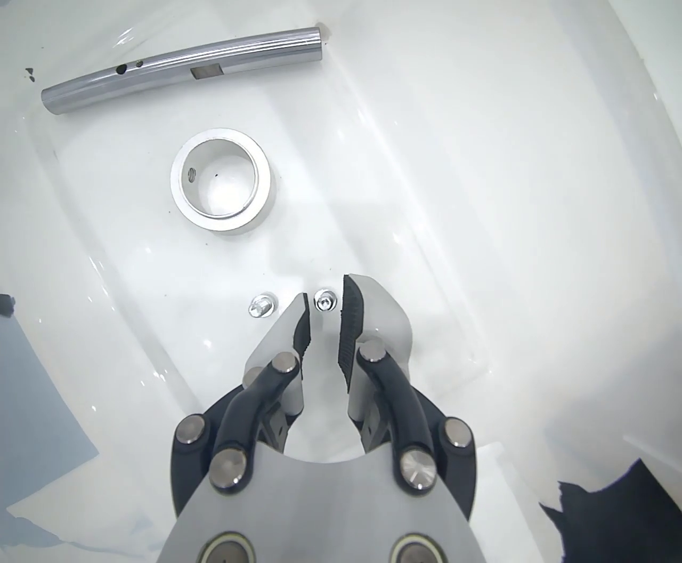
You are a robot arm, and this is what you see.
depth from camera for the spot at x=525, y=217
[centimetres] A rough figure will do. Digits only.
14
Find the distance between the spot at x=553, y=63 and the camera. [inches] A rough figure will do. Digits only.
6
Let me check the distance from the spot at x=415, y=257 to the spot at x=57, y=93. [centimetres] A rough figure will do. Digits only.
22
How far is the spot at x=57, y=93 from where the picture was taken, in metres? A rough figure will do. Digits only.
0.13
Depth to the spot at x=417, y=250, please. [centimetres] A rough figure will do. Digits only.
14
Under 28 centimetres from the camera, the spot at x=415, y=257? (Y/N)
Y.
